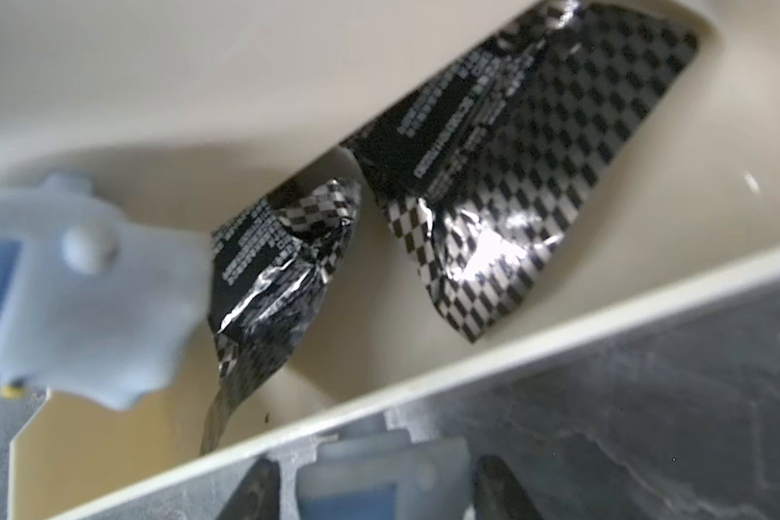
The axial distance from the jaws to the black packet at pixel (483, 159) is 0.032 m.
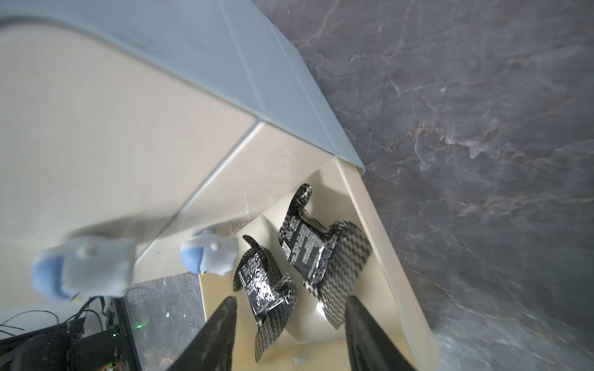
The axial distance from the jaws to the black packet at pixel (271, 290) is 0.055 m.
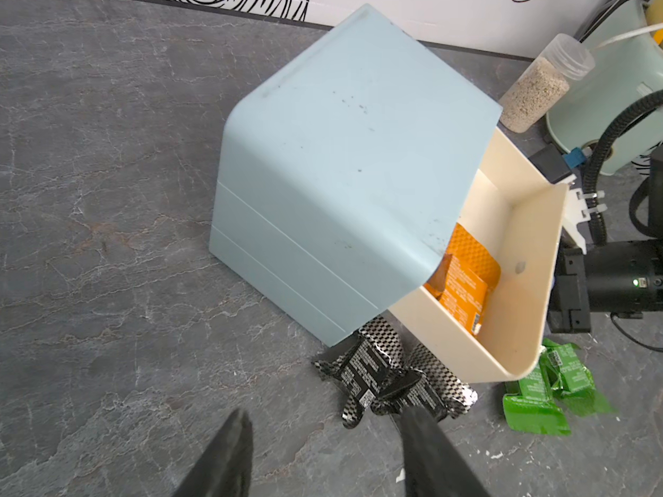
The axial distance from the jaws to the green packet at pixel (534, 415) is 0.160 m.
